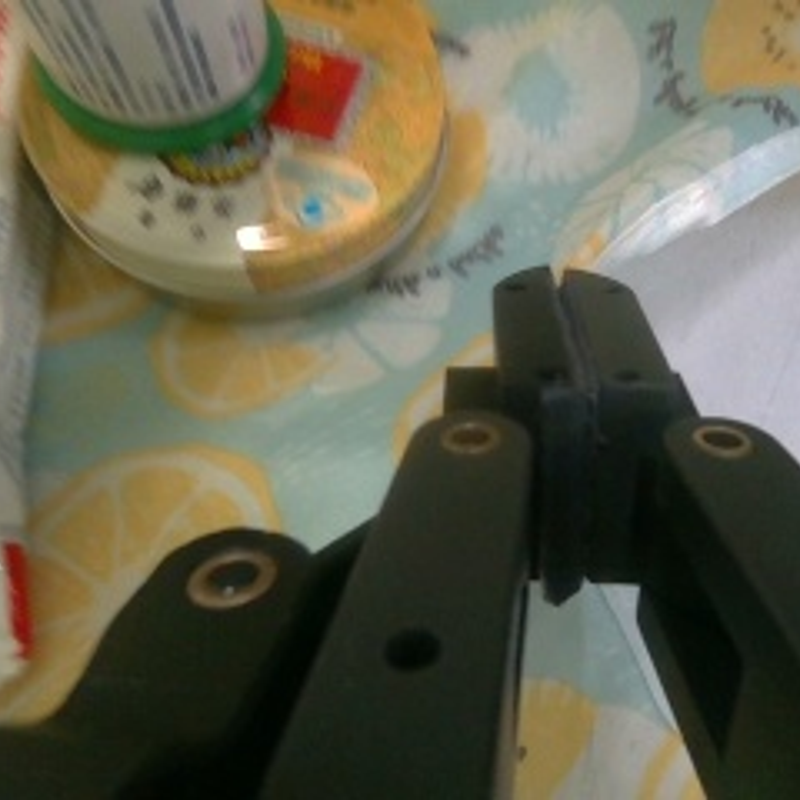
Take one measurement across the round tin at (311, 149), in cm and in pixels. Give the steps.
True size ~ 6.3 cm
Endpoints: (71, 220), (445, 110)
Size in pixels = sqrt((445 - 71)**2 + (220 - 110)**2) = 390 px
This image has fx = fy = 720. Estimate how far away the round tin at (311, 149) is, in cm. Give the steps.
Distance from the camera = focal length * true size / size in pixels = 720 * 6.3 / 390 = 11.6 cm
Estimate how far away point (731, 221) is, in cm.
15.4
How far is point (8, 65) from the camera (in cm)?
12.1
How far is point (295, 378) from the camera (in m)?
0.131
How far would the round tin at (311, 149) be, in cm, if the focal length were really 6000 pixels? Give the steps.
Distance from the camera = focal length * true size / size in pixels = 6000 * 6.3 / 390 = 96.9 cm
